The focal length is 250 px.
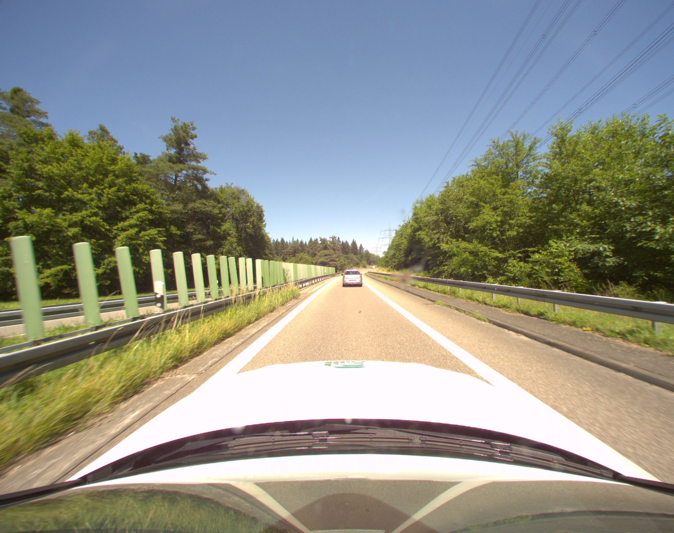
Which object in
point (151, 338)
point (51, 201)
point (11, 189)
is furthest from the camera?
point (51, 201)

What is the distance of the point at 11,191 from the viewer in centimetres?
1979

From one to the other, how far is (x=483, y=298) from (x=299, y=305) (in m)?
7.09

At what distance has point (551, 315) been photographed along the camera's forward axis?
6.01m

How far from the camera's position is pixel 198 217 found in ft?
107

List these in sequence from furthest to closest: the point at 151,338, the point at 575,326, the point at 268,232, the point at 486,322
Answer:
the point at 268,232
the point at 486,322
the point at 575,326
the point at 151,338

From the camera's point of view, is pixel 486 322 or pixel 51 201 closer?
pixel 486 322

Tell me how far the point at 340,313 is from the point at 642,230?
34.9 ft

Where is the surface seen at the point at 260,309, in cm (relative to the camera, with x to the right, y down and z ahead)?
(-258, 138, 800)

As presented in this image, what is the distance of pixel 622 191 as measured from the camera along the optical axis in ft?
33.4

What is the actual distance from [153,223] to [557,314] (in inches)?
1356

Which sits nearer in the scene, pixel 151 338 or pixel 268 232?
pixel 151 338

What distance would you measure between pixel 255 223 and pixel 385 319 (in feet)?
101

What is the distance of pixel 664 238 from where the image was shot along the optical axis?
26.3ft

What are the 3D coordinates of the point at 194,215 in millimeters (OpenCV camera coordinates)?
(-18708, -6266, 32042)

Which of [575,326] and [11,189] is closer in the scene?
[575,326]

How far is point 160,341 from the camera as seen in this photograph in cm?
446

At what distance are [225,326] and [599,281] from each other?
51.0ft

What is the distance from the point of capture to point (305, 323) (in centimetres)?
693

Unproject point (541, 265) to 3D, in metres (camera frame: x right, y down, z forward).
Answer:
(10.56, 0.05, 13.32)

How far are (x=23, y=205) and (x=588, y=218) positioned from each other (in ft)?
134

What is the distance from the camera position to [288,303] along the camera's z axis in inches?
440

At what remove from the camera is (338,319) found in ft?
24.5
